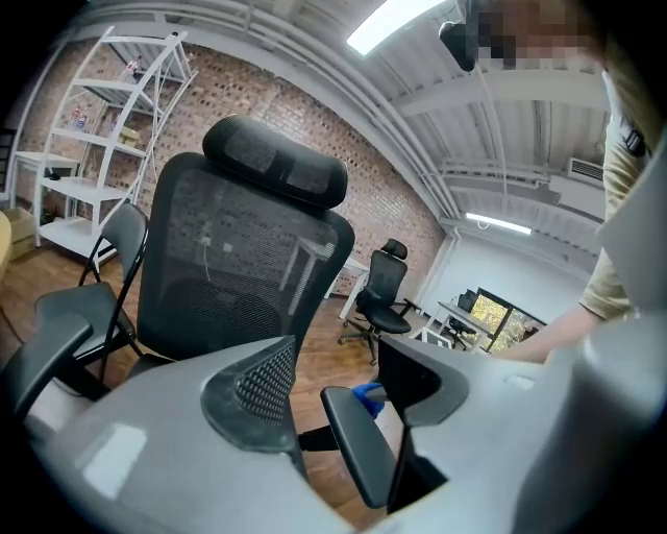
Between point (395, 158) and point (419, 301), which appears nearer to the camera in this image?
point (395, 158)

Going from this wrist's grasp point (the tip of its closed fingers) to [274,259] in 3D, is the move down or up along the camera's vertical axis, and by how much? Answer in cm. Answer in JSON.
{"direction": "up", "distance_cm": 6.0}

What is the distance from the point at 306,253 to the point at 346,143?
2.023m

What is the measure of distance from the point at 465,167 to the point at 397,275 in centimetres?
201.9

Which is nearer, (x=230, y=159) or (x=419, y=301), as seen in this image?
(x=230, y=159)

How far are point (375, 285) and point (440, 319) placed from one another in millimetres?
3169

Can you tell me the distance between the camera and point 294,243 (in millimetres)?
367

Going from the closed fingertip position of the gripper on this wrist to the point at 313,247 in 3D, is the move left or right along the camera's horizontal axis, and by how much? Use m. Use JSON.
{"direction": "left", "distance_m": 0.067}

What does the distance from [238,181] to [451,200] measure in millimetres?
3554

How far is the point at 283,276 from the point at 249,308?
111mm

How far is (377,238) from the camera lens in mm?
2584

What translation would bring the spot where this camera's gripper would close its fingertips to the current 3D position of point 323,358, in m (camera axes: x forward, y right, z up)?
(1.085, -0.118, -0.756)

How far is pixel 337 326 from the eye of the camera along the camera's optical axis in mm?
1757

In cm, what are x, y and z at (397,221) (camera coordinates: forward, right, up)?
(269.9, 110.3, 73.2)

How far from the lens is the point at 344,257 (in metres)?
0.421

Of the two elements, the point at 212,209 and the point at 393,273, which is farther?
the point at 393,273

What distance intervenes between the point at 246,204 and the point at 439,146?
296.0 cm

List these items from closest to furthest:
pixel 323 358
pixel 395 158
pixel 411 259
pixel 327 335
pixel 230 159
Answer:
pixel 230 159, pixel 323 358, pixel 327 335, pixel 395 158, pixel 411 259

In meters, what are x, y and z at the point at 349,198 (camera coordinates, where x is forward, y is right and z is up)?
(2.061, 0.177, 0.867)

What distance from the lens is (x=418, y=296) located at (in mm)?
4092

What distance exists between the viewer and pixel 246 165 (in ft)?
0.943

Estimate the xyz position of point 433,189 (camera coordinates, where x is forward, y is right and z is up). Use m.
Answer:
(2.578, 1.841, 1.391)

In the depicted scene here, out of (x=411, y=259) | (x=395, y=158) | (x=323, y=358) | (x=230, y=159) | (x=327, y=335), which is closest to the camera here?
(x=230, y=159)

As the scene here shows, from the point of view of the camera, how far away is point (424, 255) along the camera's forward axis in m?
3.642

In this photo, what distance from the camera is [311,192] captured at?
349 millimetres

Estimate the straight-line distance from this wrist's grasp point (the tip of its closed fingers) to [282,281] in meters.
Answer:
0.287

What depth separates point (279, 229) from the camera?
1.150 ft
